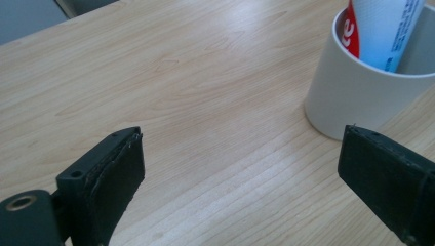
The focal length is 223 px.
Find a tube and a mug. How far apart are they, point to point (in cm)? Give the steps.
Tube: pixel (381, 28), depth: about 14.4 cm
Mug: pixel (359, 89), depth: about 14.7 cm
Difference in the image plane: about 4.2 cm
Depth difference = 14.7 - 14.4 = 0.3 cm
Straight-line distance = sqrt(difference in the image plane^2 + depth difference^2) = sqrt(4.2^2 + 0.3^2) = 4.2 cm
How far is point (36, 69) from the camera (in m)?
0.300
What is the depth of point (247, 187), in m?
0.196
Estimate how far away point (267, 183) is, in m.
0.196
